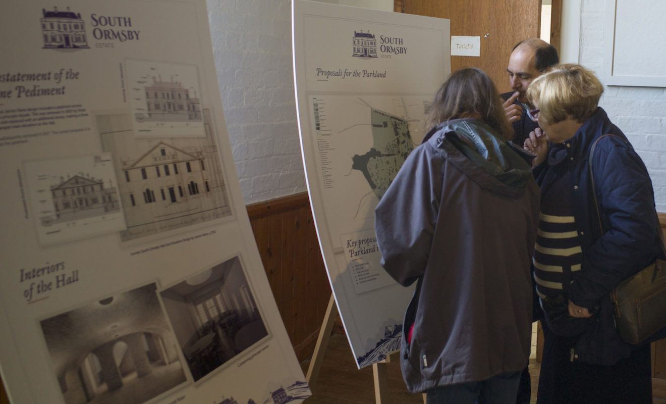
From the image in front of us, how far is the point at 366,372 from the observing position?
2762 millimetres

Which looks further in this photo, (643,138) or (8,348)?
(643,138)

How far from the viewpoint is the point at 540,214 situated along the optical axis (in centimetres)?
161

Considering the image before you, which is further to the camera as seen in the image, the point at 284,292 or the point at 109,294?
the point at 284,292

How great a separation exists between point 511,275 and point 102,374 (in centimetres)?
101

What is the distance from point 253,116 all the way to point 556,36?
159 cm

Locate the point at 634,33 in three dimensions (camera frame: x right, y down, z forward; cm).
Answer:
(147, -82, 249)

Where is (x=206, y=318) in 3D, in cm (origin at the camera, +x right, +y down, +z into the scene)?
(-31, 29, 127)

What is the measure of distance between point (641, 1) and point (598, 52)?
0.28 m

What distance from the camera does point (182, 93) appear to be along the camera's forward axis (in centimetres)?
130

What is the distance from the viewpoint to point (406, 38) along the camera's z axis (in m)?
1.89

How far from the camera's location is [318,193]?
1.65 m

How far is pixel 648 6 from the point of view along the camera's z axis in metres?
2.44

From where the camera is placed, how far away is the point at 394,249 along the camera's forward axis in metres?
1.33

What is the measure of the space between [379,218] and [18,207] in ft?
2.67

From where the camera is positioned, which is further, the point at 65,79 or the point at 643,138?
the point at 643,138

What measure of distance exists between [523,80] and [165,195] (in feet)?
5.14

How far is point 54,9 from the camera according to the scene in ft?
3.40

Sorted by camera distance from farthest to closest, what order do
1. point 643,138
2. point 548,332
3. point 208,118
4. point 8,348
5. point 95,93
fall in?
point 643,138 → point 548,332 → point 208,118 → point 95,93 → point 8,348

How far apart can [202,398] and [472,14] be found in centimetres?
253

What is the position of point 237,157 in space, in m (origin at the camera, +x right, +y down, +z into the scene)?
(-0.44, -0.20, 2.38)

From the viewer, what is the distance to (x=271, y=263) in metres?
2.60

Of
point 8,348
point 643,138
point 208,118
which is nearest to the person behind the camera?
point 8,348
